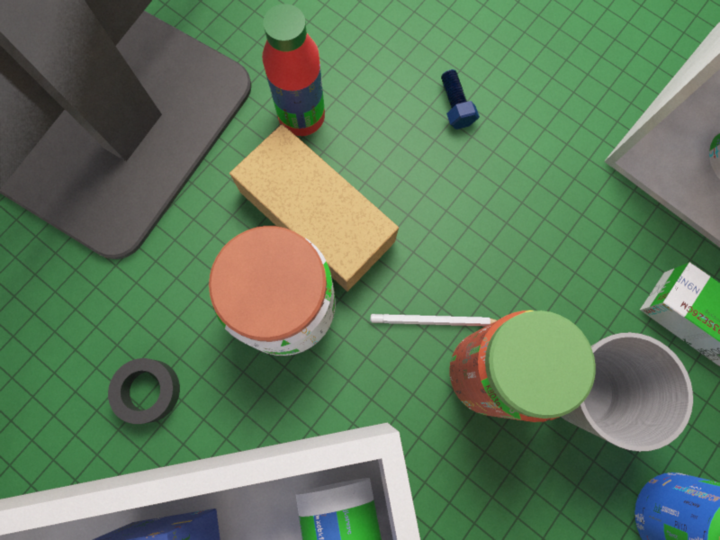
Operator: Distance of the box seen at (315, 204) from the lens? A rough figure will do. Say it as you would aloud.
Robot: forty-five centimetres
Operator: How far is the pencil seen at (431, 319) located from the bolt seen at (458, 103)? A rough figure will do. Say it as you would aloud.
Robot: twenty centimetres
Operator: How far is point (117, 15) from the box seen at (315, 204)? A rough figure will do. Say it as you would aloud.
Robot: twenty-one centimetres
